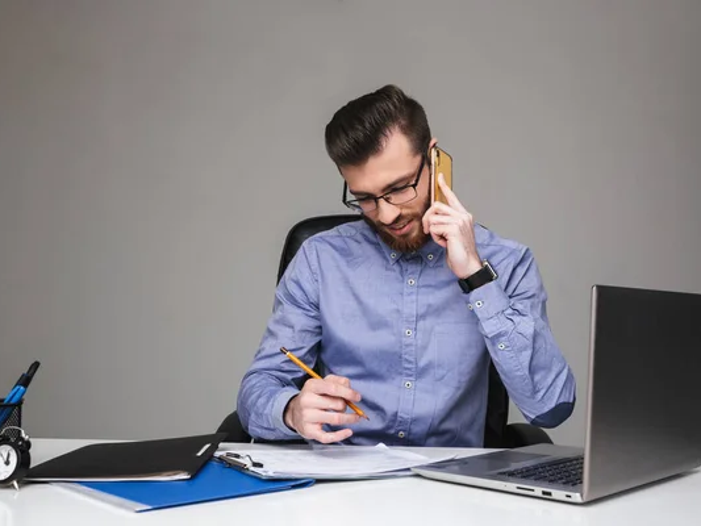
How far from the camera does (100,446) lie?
53.0 inches

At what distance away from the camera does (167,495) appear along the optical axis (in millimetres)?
1007

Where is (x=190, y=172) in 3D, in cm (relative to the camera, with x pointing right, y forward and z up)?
(-60, 291, 34)

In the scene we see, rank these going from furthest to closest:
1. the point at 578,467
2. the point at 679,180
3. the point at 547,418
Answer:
1. the point at 679,180
2. the point at 547,418
3. the point at 578,467

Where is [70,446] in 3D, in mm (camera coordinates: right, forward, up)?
(-508, 1415, -333)

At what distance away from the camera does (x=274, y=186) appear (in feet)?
9.46

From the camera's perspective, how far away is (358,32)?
289 centimetres

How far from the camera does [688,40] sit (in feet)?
9.38

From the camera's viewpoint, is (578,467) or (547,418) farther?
(547,418)

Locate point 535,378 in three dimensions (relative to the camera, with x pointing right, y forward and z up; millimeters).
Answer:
(374, 1587, -232)

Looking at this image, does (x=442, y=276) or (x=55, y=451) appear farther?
(x=442, y=276)

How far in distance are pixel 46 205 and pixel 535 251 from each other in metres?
1.81

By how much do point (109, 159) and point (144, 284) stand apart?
0.49 metres

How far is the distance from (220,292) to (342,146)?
129 centimetres

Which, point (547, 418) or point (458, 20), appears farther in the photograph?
point (458, 20)

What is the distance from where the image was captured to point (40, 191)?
293 centimetres

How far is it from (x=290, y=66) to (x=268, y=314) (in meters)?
0.92

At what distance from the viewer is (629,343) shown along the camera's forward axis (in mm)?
1023

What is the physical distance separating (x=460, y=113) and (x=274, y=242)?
828 mm

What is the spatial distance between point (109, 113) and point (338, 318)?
1606 millimetres

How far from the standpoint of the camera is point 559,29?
9.36ft

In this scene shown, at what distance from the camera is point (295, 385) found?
178 cm

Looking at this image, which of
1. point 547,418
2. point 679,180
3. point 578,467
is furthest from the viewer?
point 679,180
